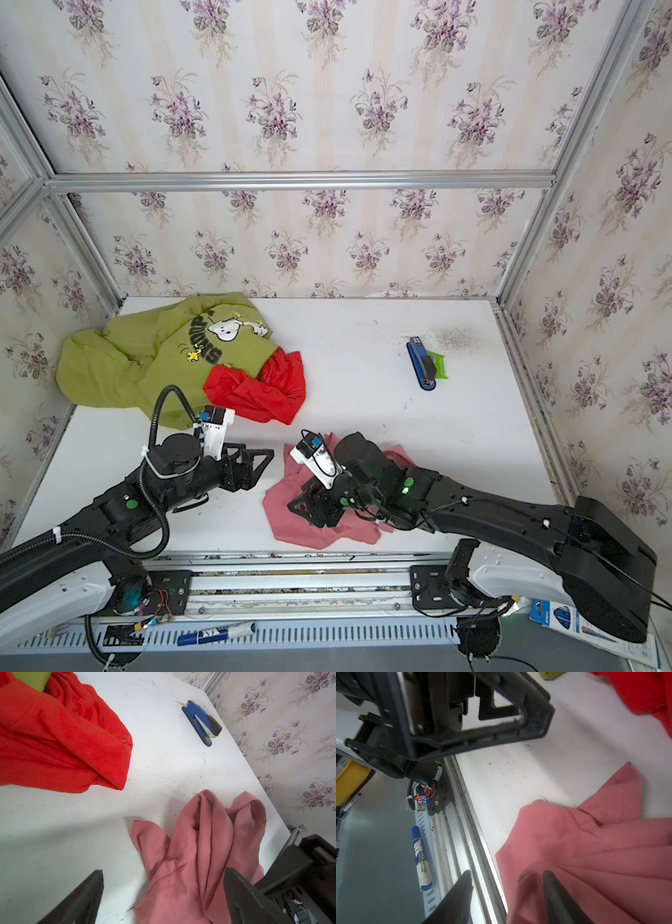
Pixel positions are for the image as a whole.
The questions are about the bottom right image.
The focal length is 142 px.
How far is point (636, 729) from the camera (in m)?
0.187
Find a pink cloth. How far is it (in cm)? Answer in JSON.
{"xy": [607, 846], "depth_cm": 14.0}
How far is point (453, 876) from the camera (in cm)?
24.2
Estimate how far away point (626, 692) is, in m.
0.177
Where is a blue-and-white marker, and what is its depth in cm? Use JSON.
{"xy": [421, 857], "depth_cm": 26.7}
